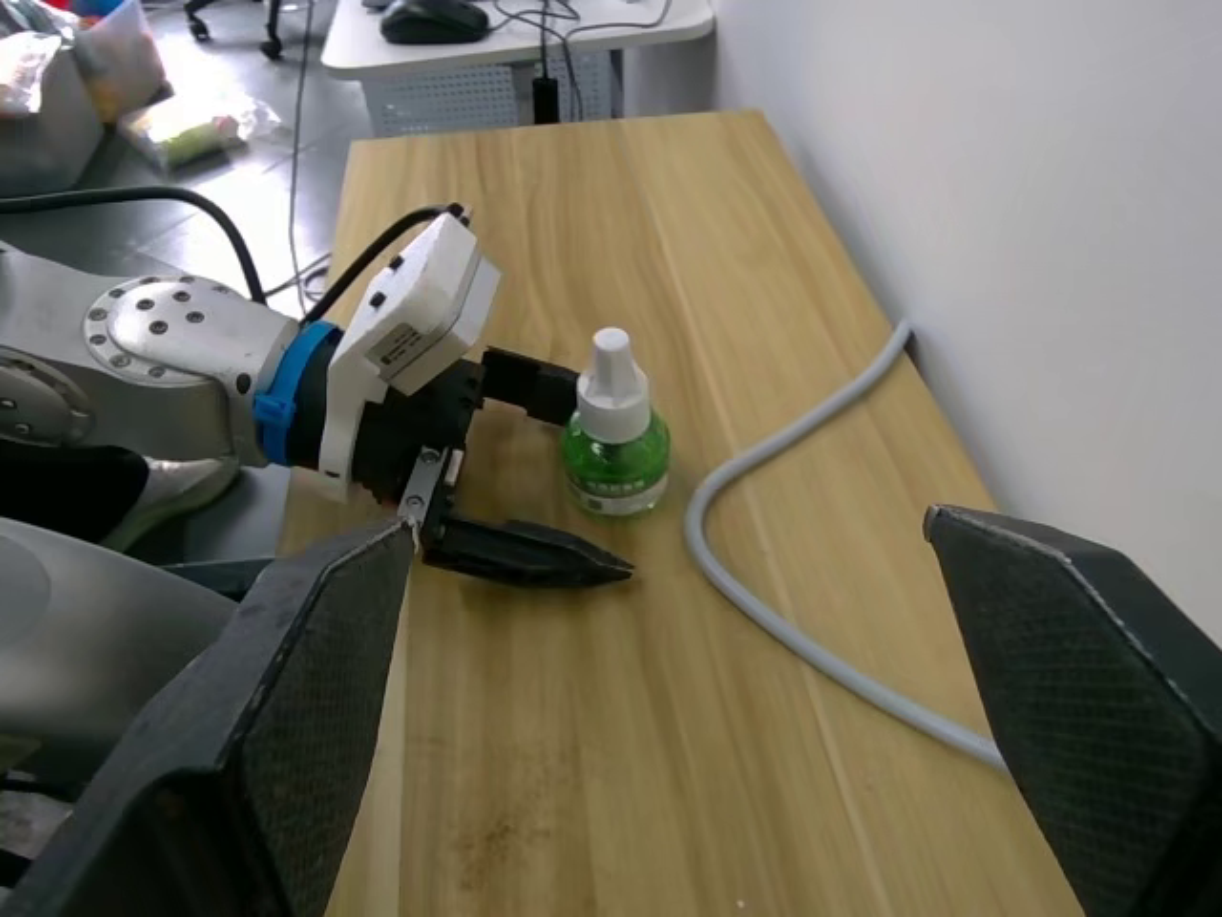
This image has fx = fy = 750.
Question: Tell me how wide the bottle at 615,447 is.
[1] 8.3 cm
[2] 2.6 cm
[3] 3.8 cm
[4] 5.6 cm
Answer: 3

